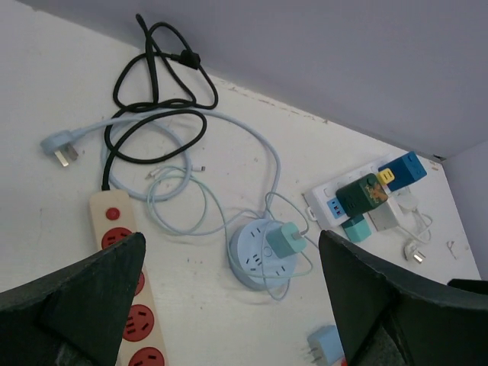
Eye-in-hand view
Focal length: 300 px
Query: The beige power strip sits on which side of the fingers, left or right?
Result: left
